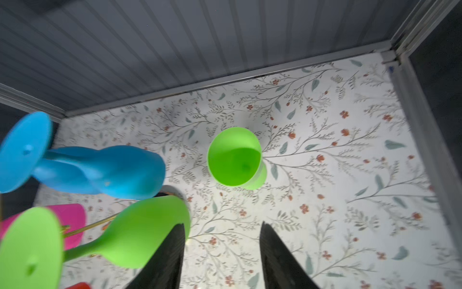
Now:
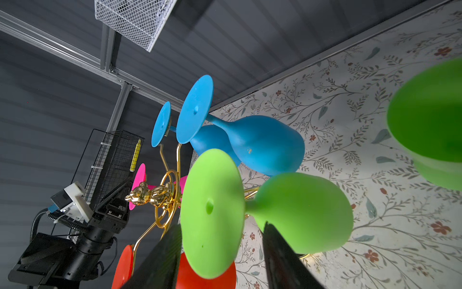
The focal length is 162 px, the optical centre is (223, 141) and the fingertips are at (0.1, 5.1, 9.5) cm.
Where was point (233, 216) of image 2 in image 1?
[50, 275]
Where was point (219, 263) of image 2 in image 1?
out of view
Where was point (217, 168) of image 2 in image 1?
[40, 227]
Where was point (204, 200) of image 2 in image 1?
[23, 263]
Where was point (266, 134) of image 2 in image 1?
[126, 165]
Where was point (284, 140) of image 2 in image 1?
[146, 167]
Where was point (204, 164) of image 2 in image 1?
[26, 224]
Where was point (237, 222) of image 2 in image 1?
[52, 280]
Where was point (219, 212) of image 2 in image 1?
[42, 270]
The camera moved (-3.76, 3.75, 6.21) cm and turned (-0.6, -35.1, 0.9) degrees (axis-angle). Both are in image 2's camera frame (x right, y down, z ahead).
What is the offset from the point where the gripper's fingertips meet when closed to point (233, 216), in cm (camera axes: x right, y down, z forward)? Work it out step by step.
Match in image 1: (50, 275)
Lens distortion: small
With the camera's turn undone = (50, 275) rotated by (0.6, 35.1, -0.9) degrees = (191, 234)
Parallax in x = 191 - 233 = -42 px
Pixels from centre = 191 - 223 = -32 px
Depth = (focal length × move right - pixels from centre × move ahead) / parallax = (162 × (-3.76) - (-32) × 6.21) / (-42) = (-609.12 - (-198.72)) / (-42) = -410.4 / (-42) = 9.8 cm
Right of the camera ≈ 0.6 cm
Down from the camera ≈ 4.2 cm
From the fingertips = (right, down, depth) - fingertips = (0.6, 4.2, 9.8) - (0.1, 5.1, 9.5) = (0.5, -0.9, 0.3) cm
Between the fingers? maybe
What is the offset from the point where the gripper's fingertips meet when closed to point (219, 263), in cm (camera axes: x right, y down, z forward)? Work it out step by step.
Match in image 1: out of view, so can't triangulate
Estimated depth ≈ 8.8 cm
Right of the camera ≈ -0.3 cm
Down from the camera ≈ 6.1 cm
From the fingertips = (right, down, depth) - fingertips = (-0.3, 6.1, 8.8) - (0.1, 5.1, 9.5) = (-0.4, 1.0, -0.7) cm
Between the fingers? yes
